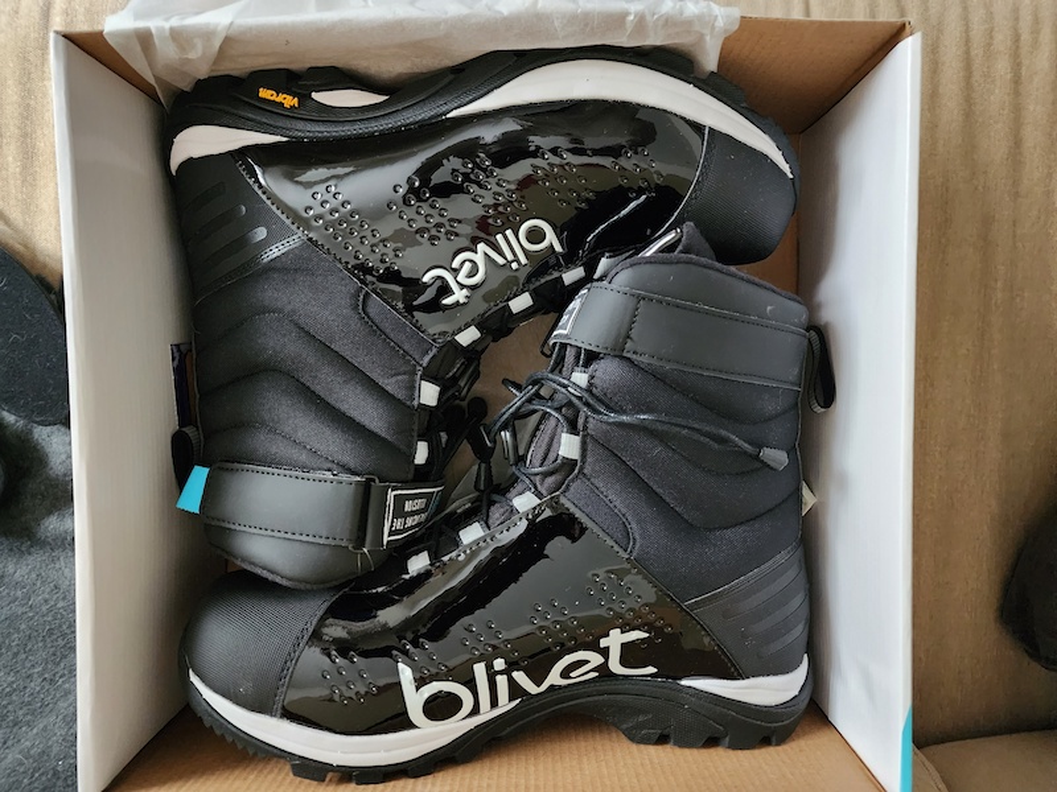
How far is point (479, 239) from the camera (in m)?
0.295
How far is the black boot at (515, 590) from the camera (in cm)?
35.3
